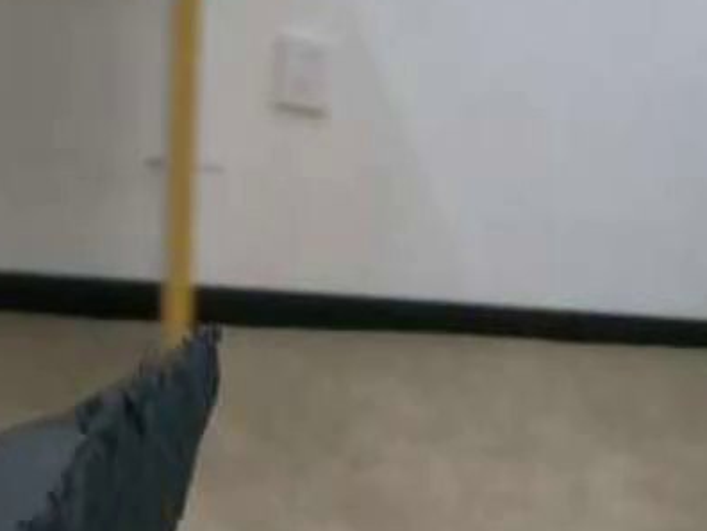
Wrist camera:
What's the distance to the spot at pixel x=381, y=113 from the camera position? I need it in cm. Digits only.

154.7

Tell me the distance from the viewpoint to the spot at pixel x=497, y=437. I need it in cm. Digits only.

130.5

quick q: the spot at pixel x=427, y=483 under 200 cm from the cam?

yep

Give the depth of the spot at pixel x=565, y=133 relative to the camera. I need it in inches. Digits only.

63.7

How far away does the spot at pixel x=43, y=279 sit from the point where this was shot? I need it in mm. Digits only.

1491

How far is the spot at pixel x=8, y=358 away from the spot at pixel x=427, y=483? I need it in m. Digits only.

0.622

